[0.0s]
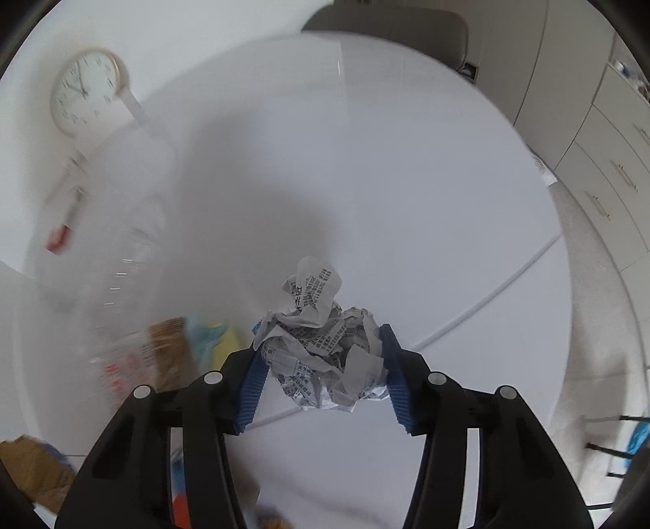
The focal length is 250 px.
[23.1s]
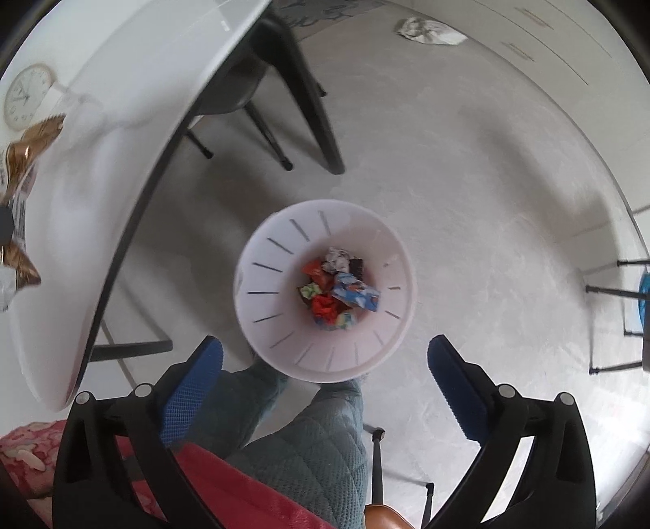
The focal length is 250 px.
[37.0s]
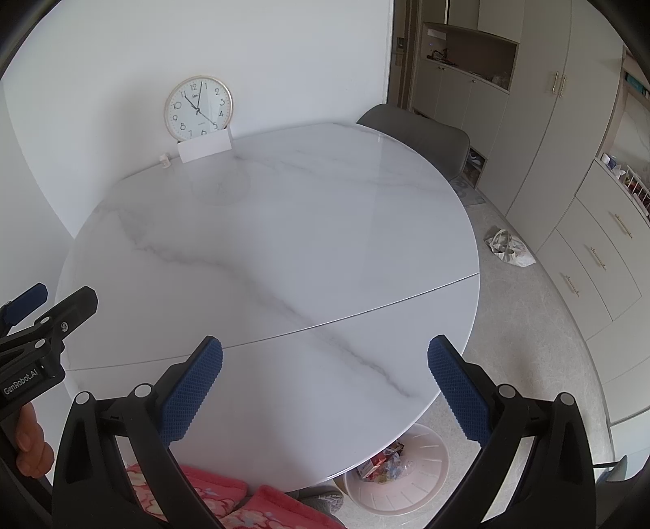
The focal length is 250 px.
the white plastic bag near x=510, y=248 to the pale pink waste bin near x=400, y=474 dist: 1.525 m
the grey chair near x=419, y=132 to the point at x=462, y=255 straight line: 0.560 m
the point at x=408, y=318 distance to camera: 0.400 m
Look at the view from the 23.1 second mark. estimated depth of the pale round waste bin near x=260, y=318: 0.371 m
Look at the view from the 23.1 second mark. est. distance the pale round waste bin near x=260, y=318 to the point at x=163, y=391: 0.311 m
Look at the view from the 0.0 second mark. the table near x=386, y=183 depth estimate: 0.201 m
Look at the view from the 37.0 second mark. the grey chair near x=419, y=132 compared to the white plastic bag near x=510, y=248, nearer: the grey chair
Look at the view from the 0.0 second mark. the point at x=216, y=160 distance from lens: 0.247 m
